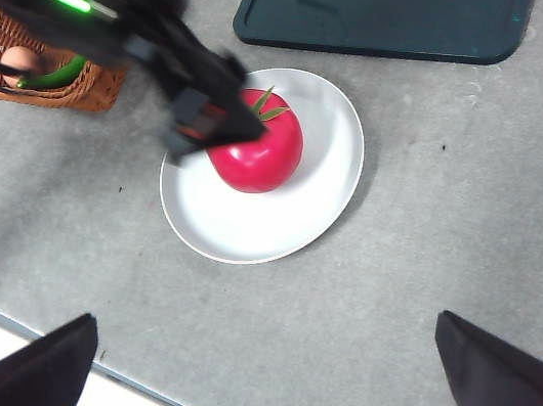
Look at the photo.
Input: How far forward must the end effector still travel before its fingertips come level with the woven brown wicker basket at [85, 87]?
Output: 348 mm
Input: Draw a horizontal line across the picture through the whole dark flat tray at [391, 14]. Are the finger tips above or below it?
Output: Below
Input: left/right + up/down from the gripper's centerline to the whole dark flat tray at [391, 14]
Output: 112 mm right; 91 mm up
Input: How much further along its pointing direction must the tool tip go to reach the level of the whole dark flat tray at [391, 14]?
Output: 348 mm
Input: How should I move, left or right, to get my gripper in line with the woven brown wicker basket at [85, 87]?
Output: Left
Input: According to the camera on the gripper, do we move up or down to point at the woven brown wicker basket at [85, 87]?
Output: Up
